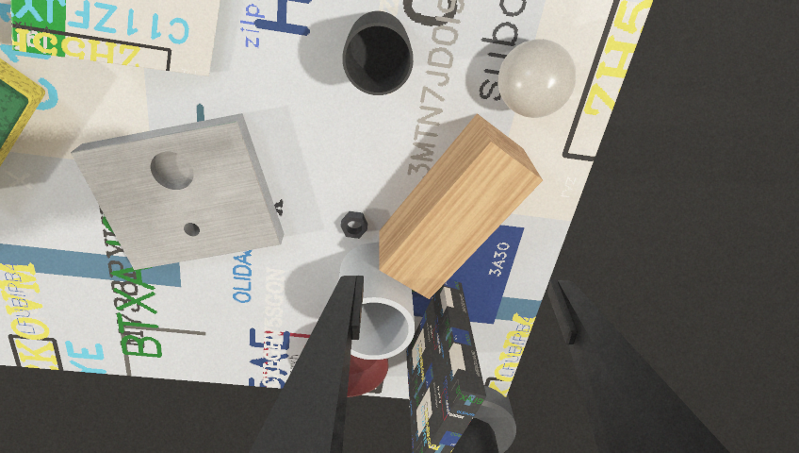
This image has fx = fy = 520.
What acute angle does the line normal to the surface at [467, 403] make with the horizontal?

90 degrees

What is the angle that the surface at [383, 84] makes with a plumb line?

1 degree

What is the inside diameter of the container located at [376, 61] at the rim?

3.3cm

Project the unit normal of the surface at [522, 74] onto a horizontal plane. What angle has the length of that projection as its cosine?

47 degrees

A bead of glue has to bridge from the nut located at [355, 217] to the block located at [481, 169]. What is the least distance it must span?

1.0cm

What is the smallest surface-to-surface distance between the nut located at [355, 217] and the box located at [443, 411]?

7.2cm

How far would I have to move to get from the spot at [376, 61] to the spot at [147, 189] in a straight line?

16.5cm

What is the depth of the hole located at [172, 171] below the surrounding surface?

0.7cm

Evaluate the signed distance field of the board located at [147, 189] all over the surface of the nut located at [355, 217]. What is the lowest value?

4.2cm

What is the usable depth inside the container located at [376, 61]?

3.8cm

